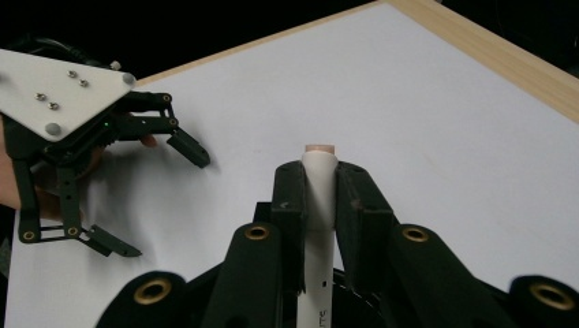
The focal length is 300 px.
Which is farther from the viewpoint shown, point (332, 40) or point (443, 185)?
point (332, 40)

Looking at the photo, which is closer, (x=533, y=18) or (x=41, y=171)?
(x=41, y=171)

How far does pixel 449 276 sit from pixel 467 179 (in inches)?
9.29

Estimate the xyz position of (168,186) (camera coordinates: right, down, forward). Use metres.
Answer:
(-0.112, 0.021, 0.275)

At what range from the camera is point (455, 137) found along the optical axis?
0.281 meters

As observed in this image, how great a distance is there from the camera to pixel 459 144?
0.275 m

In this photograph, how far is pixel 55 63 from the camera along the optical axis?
0.166 meters

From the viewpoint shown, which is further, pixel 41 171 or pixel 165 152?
pixel 165 152

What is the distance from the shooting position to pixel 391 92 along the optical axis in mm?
322

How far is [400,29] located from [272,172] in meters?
0.272

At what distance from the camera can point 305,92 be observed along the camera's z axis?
0.334 m

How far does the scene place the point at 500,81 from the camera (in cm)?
31.9

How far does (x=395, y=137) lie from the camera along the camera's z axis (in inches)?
11.28

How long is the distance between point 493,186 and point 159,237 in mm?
283

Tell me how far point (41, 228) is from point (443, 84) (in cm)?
38.3

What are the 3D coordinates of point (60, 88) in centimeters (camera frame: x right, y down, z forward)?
(-12.9, -4.3, 16.7)

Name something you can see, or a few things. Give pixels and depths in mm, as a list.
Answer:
- slim white stick [318, 179]: 96 mm

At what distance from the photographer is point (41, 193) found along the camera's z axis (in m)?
0.210
